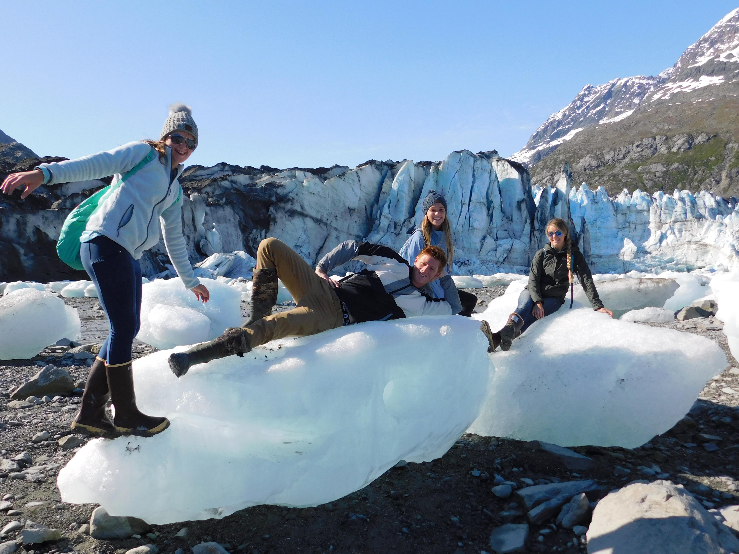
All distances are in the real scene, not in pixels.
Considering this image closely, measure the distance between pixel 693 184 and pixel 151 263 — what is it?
61.9 meters

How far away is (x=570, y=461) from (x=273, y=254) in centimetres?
197

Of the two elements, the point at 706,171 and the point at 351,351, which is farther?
the point at 706,171

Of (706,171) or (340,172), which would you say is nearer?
(340,172)

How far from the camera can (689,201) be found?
87.8 ft

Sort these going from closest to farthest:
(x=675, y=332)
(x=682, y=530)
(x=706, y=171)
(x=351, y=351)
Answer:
(x=682, y=530), (x=351, y=351), (x=675, y=332), (x=706, y=171)

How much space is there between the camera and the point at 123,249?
1.75m

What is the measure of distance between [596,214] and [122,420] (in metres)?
29.9

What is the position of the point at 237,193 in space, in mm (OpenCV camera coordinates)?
(-6118, -3889, 20062)

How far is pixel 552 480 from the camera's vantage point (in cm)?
217

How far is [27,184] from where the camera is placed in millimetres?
1540

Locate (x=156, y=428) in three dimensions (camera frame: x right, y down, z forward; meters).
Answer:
(-0.86, 0.61, 1.75)

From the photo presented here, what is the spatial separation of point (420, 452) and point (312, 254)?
18460 mm

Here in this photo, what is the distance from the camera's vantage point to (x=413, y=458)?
92.6 inches

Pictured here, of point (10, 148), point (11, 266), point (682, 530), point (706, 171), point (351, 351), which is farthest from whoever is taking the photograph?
point (706, 171)

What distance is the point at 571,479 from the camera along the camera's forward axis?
86.1 inches

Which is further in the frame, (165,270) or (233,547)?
(165,270)

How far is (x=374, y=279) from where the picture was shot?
2576mm

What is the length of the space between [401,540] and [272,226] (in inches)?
741

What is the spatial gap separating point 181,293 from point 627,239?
92.9 feet

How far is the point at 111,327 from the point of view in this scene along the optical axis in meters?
1.75

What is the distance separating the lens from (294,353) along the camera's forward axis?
205cm

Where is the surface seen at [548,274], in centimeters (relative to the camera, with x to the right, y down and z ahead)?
(141, -2, 341)
